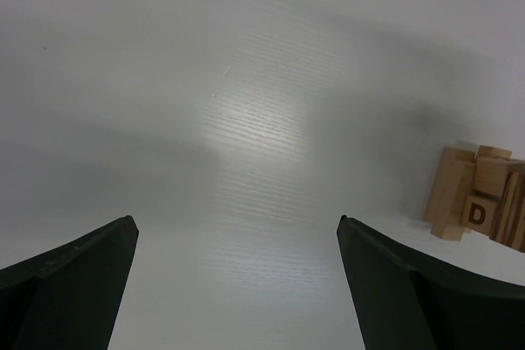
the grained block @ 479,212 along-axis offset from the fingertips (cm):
9
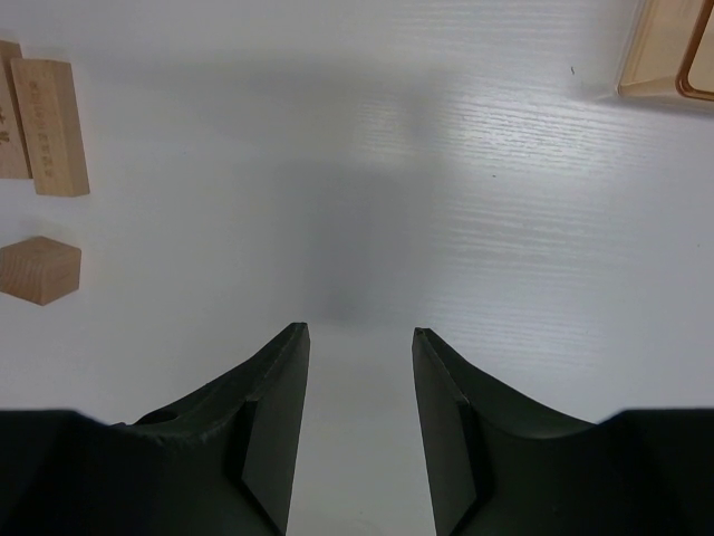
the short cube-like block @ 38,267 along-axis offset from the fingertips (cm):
9
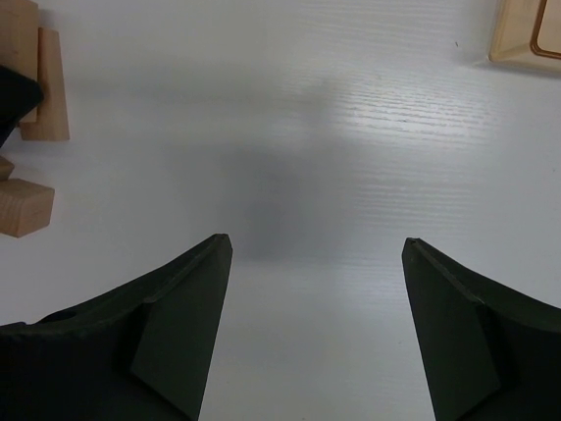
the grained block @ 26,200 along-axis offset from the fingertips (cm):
9
